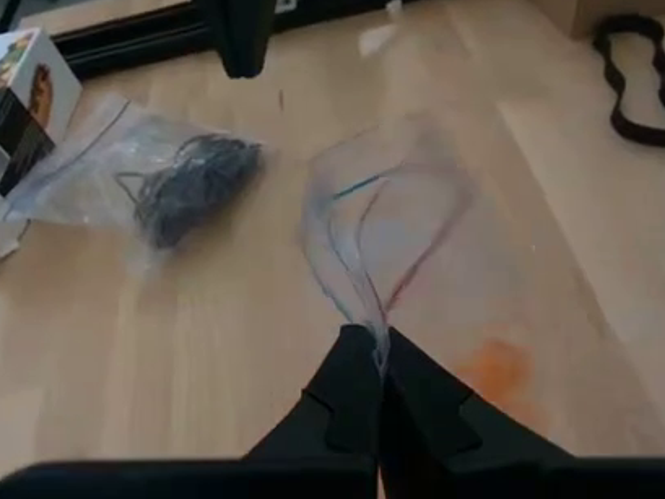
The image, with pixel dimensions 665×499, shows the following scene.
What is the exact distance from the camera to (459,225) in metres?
0.356

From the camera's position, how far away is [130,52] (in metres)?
0.545

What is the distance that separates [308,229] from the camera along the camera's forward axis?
377mm

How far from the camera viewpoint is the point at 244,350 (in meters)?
0.326

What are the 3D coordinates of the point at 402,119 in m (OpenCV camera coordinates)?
(0.057, -0.106, 0.431)

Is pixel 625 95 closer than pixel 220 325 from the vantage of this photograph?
No

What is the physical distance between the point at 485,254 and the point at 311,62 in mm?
273

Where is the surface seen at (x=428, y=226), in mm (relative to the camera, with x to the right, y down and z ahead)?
(65, -15, 359)

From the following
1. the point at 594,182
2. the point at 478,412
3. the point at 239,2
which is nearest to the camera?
the point at 478,412

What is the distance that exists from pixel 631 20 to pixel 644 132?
137 millimetres

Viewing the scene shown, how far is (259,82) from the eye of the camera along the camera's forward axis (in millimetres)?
499

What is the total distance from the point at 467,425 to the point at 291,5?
53.9cm

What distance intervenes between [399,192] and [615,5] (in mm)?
252

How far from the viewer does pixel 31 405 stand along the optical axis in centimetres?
32.7

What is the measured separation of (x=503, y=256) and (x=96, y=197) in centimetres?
27.9

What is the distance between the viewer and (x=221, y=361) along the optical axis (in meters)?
0.323

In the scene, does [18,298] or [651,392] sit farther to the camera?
[18,298]

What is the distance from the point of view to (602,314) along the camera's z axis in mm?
299

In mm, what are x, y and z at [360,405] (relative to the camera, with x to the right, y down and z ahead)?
(4, 21, 71)

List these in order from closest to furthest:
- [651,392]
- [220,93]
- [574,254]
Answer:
[651,392] → [574,254] → [220,93]

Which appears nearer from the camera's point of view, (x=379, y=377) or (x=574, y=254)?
(x=379, y=377)

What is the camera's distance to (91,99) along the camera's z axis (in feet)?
1.731

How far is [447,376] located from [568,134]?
36.1cm
